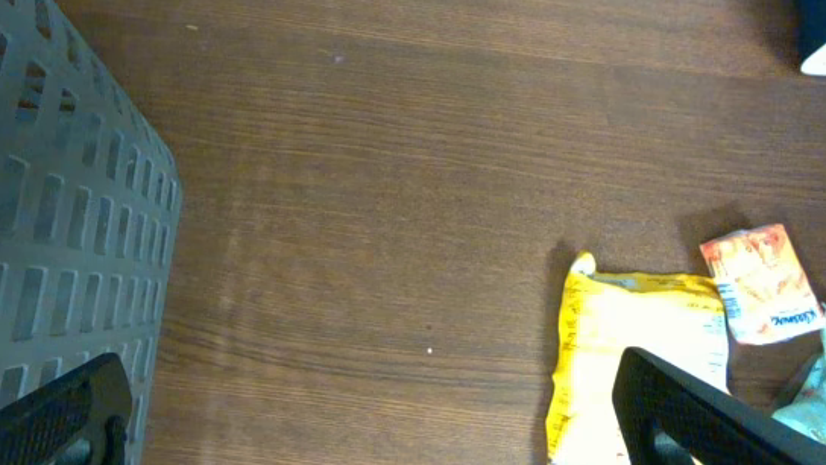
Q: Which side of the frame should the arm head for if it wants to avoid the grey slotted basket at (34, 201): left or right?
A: right
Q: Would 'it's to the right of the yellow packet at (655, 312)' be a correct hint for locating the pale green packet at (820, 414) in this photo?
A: yes
